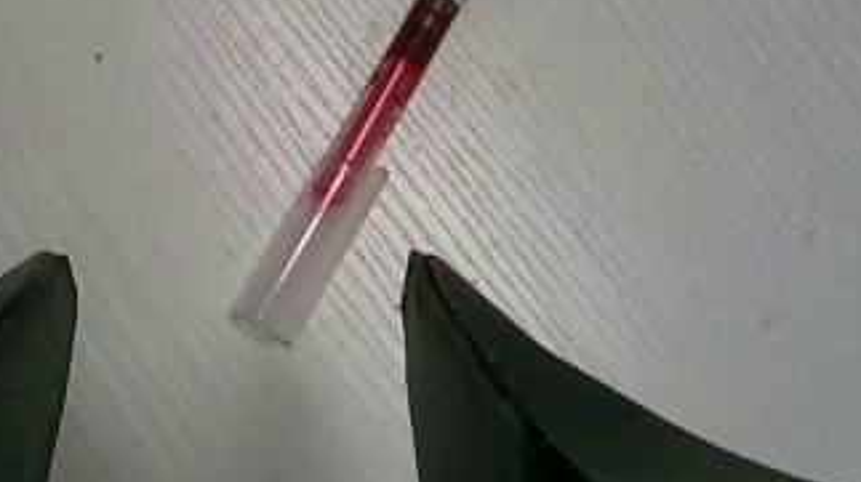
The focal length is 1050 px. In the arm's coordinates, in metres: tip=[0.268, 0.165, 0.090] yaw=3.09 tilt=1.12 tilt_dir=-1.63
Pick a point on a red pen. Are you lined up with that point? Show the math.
Red pen: at (427, 30)
Spot straight below the gripper: (239, 325)
Offset right in the image ≈ 0.040 m
Offset up in the image ≈ 0.064 m
Image right, in the arm's axes = (cos(yaw), sin(yaw)) = (cos(3.09), sin(3.09)) = (-0.999, 0.052)
Image up, in the arm's axes = (-sin(yaw), cos(yaw)) = (-0.052, -0.999)
Move = offset right × image right + offset up × image up = 0.040 × (-0.999, 0.052) + 0.064 × (-0.052, -0.999) = (-0.043, -0.062) m
Target = tip + move = (0.268, 0.165) + (-0.043, -0.062) = (0.225, 0.103) m
Distance to move = √((-0.043)² + (-0.062)²) = 0.075 m
Lined up (within 0.02 m)? 0.075 ≥ 0.02, so no
